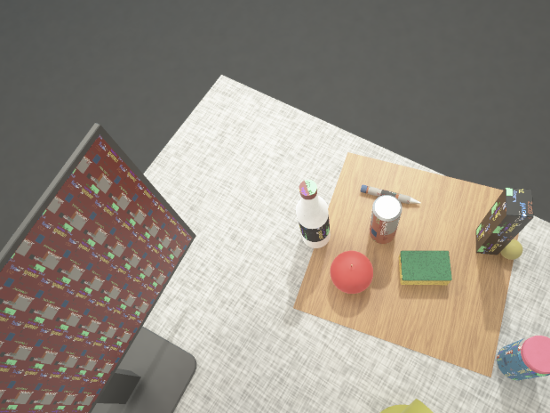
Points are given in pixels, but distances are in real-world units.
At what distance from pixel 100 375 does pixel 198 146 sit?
1.864 ft

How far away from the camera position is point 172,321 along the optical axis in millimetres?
959

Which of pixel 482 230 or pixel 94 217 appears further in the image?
pixel 482 230

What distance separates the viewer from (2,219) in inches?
79.73

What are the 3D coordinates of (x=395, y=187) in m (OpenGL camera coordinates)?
(0.261, 0.041, -1.005)

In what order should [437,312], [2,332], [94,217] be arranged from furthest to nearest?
[437,312] > [94,217] > [2,332]

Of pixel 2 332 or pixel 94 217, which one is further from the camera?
pixel 94 217

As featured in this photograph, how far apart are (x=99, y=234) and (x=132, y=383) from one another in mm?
416

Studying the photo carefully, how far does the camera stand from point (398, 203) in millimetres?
847

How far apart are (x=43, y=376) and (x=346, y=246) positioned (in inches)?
23.40

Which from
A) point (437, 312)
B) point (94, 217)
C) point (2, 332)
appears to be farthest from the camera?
point (437, 312)

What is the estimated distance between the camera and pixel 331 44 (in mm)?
2153

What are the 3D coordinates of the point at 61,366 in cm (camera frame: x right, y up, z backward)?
(-29.6, -22.1, -64.3)

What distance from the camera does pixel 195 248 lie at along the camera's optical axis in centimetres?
101.6

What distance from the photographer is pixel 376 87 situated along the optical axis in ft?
6.63

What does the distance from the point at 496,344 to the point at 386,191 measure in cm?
35.6

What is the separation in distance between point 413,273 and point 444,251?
7.6cm

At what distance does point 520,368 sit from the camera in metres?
0.74

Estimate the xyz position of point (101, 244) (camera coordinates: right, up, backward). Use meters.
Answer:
(-0.231, -0.050, -0.618)

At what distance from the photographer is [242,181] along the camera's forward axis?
3.501ft

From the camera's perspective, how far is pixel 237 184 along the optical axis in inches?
41.93

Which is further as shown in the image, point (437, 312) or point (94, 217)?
point (437, 312)

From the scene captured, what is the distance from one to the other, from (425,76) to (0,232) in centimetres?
195.8
